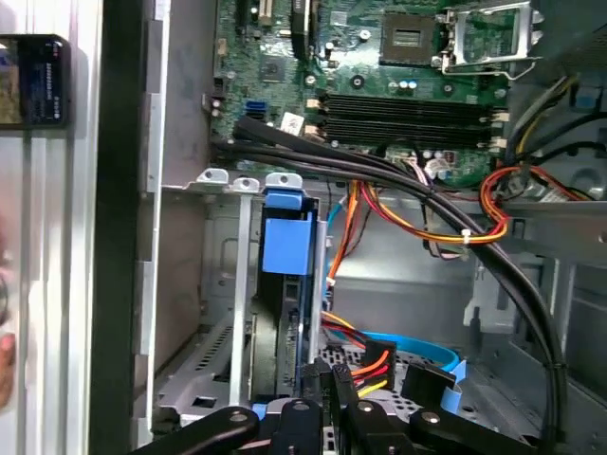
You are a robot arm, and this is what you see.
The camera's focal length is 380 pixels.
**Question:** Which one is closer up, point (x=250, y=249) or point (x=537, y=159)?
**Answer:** Point (x=250, y=249).

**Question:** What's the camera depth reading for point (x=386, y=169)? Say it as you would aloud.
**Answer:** Twenty-six centimetres.

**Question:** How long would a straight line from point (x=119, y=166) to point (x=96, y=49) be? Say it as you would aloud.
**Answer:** Twenty-four centimetres.

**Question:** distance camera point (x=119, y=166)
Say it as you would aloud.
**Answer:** Sixteen centimetres.

